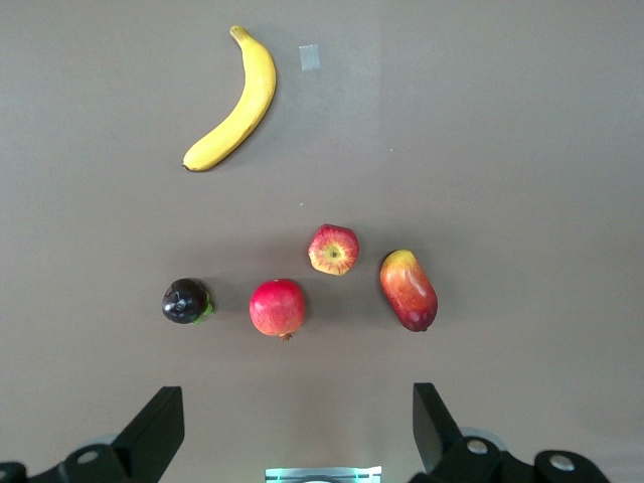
estimated width of the elongated red-yellow fruit:
2 in
measured depth of the apple @ (334, 249):
20 in
